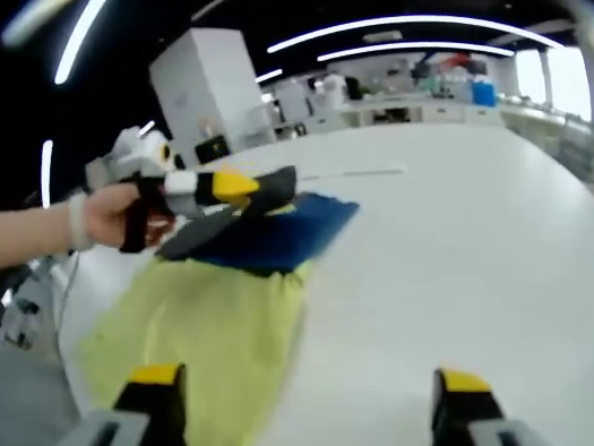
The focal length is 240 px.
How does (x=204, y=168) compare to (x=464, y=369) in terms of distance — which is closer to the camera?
(x=464, y=369)

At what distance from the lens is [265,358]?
0.15 metres

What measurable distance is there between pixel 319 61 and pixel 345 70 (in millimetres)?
710

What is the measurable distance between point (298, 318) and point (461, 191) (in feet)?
0.97

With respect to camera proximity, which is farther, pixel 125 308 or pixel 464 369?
pixel 125 308

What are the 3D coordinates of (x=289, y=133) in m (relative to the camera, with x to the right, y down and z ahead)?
(-0.126, -1.381, 3.440)

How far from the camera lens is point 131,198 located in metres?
0.21

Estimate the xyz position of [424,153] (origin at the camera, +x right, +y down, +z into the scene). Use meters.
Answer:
(0.289, -0.170, 0.475)

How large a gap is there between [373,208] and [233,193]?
7.36 inches

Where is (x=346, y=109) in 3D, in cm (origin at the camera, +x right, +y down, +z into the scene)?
(51.1, -123.5, 229.6)

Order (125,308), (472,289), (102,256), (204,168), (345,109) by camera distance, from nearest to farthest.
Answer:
(472,289)
(125,308)
(102,256)
(204,168)
(345,109)

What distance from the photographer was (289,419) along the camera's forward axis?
0.370 feet

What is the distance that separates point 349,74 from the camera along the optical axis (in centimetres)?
512.8

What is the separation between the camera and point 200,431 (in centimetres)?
10.8

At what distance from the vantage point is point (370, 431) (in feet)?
0.30

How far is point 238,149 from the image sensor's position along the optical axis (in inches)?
110.48

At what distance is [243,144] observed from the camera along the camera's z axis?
9.466 feet

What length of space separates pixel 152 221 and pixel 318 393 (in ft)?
0.83

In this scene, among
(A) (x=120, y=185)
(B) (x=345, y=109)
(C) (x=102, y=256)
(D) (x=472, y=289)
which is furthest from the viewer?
(B) (x=345, y=109)

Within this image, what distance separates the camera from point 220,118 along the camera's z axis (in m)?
2.58

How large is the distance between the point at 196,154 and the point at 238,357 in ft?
9.79

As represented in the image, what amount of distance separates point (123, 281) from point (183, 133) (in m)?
3.08

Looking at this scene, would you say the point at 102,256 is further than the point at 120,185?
Yes
